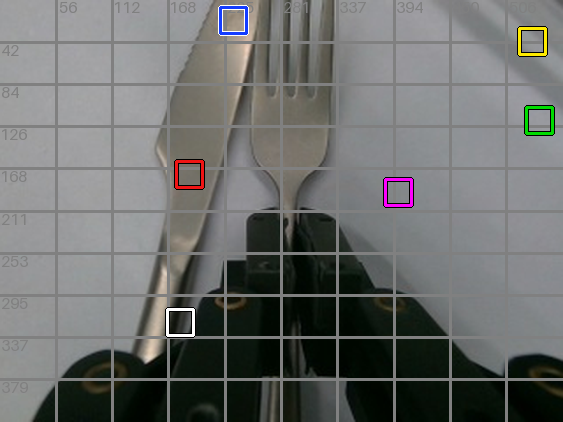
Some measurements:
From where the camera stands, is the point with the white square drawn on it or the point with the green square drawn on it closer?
the point with the white square drawn on it
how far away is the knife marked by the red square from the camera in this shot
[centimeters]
11.3 centimetres
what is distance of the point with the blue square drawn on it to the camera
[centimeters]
11.0 centimetres
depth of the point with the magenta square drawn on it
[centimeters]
11.9 centimetres
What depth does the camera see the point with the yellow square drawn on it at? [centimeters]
13.4 centimetres
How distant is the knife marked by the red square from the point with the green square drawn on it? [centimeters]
11.2 centimetres
